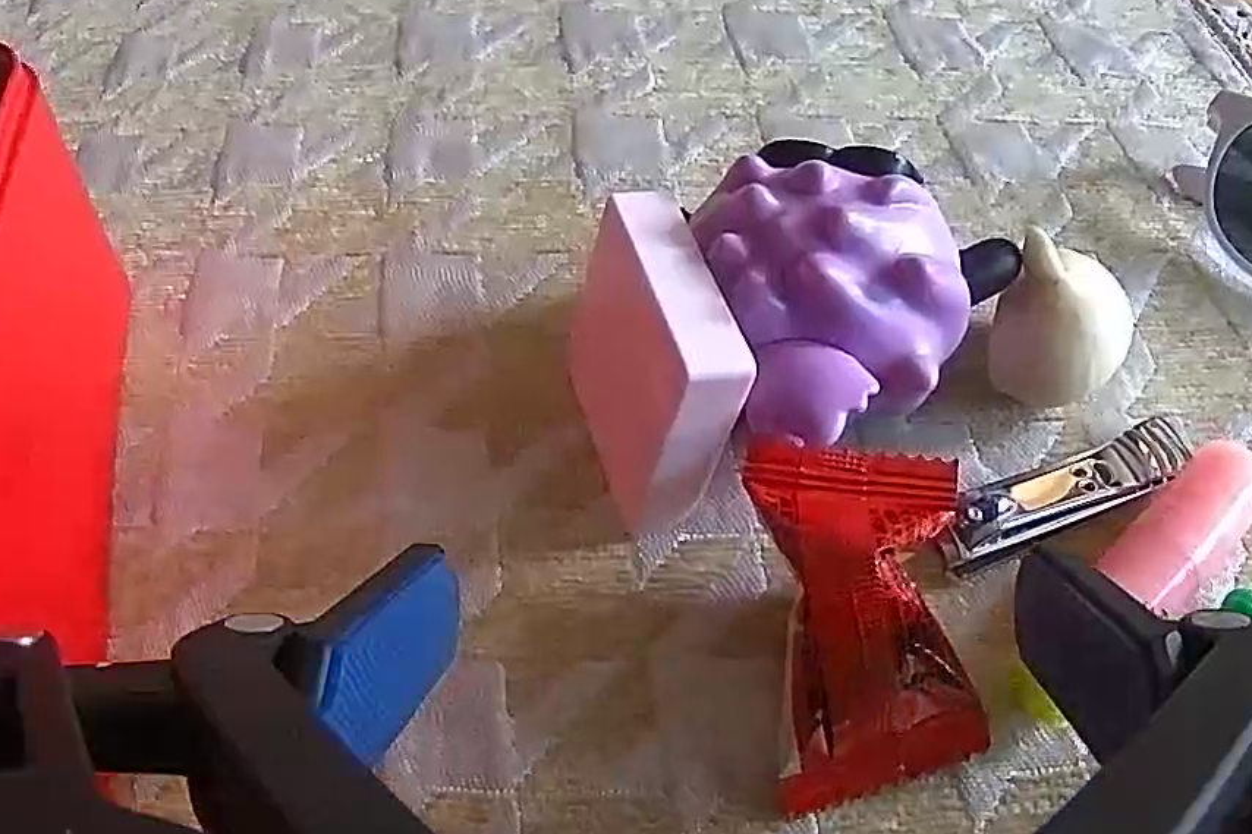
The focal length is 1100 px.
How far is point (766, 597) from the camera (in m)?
0.176
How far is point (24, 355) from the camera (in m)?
0.152
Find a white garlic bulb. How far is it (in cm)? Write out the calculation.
Location: (1056, 323)
Edges: (1031, 408), (1090, 256)
Span in the image = √((1090 − 1031)² + (408 − 256)²) = 163 px
True span ≈ 2.9 cm
Depth = focal length × true span / span in the image = 1100 × 2.9 / 163 = 19.6 cm
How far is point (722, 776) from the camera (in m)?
0.155
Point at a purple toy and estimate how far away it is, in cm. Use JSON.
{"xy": [837, 277], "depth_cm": 16.6}
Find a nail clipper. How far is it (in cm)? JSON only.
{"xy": [1056, 497], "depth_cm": 18.2}
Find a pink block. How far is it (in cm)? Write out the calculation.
Location: (657, 380)
Edges: (605, 199), (703, 492)
Span in the image = √((703 − 605)² + (492 − 199)²) = 309 px
True span ≈ 5.0 cm
Depth = focal length × true span / span in the image = 1100 × 5.0 / 309 = 17.8 cm
